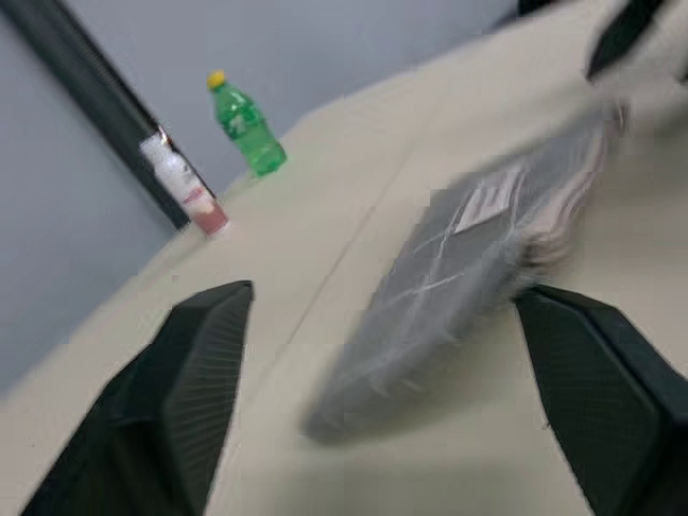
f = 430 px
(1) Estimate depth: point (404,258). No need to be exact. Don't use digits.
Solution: two hundred thirty-five millimetres
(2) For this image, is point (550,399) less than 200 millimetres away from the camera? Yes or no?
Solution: yes
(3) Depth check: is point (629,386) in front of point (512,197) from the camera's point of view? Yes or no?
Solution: yes
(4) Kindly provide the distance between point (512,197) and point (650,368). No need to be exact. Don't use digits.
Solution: one hundred forty-three millimetres
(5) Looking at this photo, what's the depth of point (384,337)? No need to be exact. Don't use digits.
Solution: one hundred eighty-seven millimetres
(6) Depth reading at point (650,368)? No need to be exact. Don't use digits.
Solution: sixty-three millimetres
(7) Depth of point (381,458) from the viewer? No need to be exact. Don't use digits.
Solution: one hundred seventy-one millimetres
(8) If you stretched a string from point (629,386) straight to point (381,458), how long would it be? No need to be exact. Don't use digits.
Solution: one hundred twenty-eight millimetres
